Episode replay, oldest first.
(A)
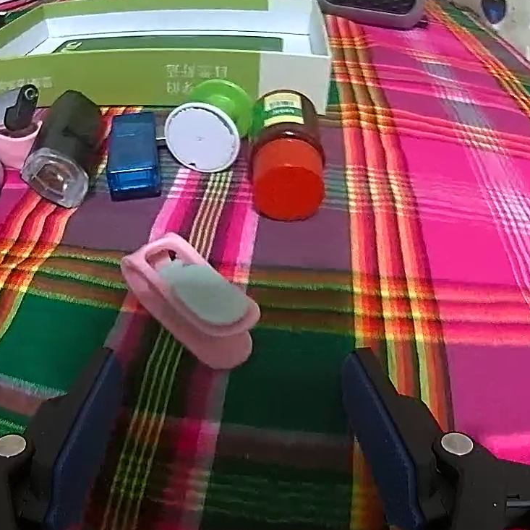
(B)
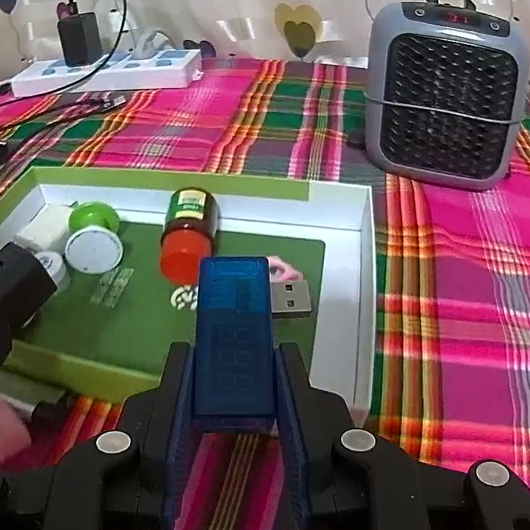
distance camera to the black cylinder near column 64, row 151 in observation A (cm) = 16.8
